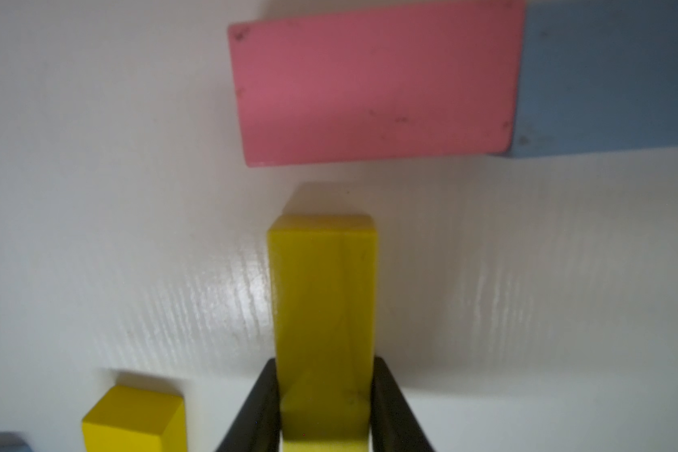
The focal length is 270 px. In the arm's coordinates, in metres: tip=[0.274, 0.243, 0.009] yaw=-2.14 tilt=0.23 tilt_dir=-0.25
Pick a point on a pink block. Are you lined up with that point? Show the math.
Pink block: at (376, 80)
Spot straight below the gripper: (320, 379)
Offset right in the picture ≈ 0.013 m
Offset up in the picture ≈ 0.087 m
Picture right, in the arm's axes = (cos(yaw), sin(yaw)) = (cos(-2.14), sin(-2.14)) = (-0.539, -0.842)
Picture up, in the arm's axes = (-sin(yaw), cos(yaw)) = (0.842, -0.539)
Move = offset right × picture right + offset up × picture up = 0.013 × (-0.539, -0.842) + 0.087 × (0.842, -0.539) = (0.066, -0.058) m
Target = tip + move = (0.274, 0.243) + (0.066, -0.058) = (0.340, 0.185) m
Distance to move = √(0.066² + (-0.058)²) = 0.088 m
Lined up (within 0.02 m)? 0.088 ≥ 0.02, so no
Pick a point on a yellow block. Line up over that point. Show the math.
Yellow block: at (323, 287)
Spot straight below the gripper: (320, 379)
Offset right in the picture ≈ 0.002 m
Offset up in the picture ≈ 0.040 m
Picture right, in the arm's axes = (cos(yaw), sin(yaw)) = (cos(-2.14), sin(-2.14)) = (-0.539, -0.842)
Picture up, in the arm's axes = (-sin(yaw), cos(yaw)) = (0.842, -0.539)
Move = offset right × picture right + offset up × picture up = 0.002 × (-0.539, -0.842) + 0.040 × (0.842, -0.539) = (0.033, -0.023) m
Target = tip + move = (0.274, 0.243) + (0.033, -0.023) = (0.307, 0.220) m
Distance to move = √(0.033² + (-0.023)²) = 0.040 m
Lined up already (within 0.02 m)? 0.040 ≥ 0.02, so no
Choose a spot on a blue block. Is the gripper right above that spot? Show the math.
Blue block: at (609, 76)
Spot straight below the gripper: (320, 379)
Offset right in the picture ≈ 0.061 m
Offset up in the picture ≈ 0.087 m
Picture right, in the arm's axes = (cos(yaw), sin(yaw)) = (cos(-2.14), sin(-2.14)) = (-0.539, -0.842)
Picture up, in the arm's axes = (-sin(yaw), cos(yaw)) = (0.842, -0.539)
Move = offset right × picture right + offset up × picture up = 0.061 × (-0.539, -0.842) + 0.087 × (0.842, -0.539) = (0.040, -0.098) m
Target = tip + move = (0.274, 0.243) + (0.040, -0.098) = (0.314, 0.145) m
Distance to move = √(0.040² + (-0.098)²) = 0.106 m
Lined up (within 0.02 m)? 0.106 ≥ 0.02, so no
